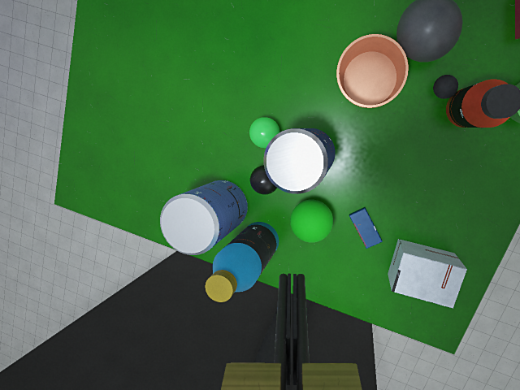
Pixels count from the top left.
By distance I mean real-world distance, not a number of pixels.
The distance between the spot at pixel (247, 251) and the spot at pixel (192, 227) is 2.7 inches.
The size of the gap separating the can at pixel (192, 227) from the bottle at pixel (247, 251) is 0.4 inches.
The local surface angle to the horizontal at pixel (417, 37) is 39 deg.
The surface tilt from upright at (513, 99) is 90 deg.
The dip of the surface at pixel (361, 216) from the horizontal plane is 1 deg.
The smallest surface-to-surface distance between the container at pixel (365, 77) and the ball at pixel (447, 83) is 1.5 inches.
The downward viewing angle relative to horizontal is 70 deg.
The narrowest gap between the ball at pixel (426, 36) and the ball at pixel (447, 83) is 0.8 inches.
